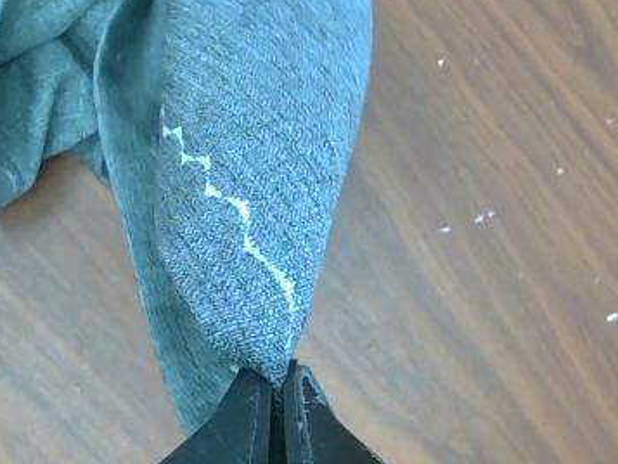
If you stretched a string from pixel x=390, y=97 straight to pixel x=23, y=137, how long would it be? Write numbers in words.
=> Eighteen centimetres.
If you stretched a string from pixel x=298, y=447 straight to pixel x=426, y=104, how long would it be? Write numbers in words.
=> Twenty-nine centimetres.
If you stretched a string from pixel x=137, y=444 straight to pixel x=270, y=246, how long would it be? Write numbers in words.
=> Twenty-three centimetres.
